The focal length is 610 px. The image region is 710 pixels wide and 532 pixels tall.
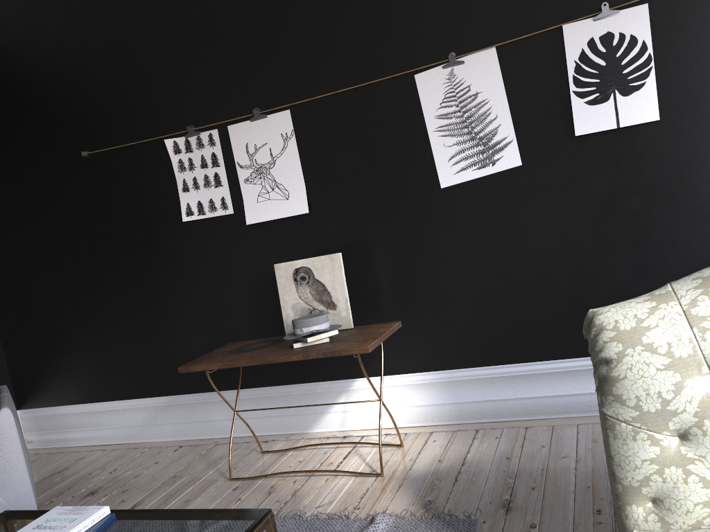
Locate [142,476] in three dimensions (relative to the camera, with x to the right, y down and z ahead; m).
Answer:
(-1.35, 1.26, 3.90)

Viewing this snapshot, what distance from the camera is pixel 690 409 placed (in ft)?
5.01

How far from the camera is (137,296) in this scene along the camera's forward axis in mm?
4440

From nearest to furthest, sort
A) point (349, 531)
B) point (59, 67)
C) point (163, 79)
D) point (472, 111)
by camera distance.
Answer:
point (349, 531)
point (472, 111)
point (163, 79)
point (59, 67)

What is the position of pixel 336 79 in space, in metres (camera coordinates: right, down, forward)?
(-0.11, -1.18, 3.66)

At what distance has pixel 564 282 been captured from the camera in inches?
133

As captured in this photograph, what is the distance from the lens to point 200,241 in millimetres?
4178

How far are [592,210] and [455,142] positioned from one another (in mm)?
829

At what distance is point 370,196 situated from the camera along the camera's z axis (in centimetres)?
370

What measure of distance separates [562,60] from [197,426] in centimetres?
334

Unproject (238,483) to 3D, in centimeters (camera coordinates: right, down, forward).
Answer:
(-66, 116, 348)

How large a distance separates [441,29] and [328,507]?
2590 millimetres

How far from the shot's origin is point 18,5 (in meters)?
4.39

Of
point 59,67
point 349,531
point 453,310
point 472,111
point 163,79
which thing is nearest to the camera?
point 349,531

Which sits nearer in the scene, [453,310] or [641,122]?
[641,122]

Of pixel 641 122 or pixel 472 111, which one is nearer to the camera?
pixel 641 122

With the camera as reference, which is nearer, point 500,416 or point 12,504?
point 12,504

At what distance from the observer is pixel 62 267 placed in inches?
183

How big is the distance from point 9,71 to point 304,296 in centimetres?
291

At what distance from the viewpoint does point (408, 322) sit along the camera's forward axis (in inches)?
147

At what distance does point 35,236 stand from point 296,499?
3027 mm

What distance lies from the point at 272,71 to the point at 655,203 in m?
2.33

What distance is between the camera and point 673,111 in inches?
121
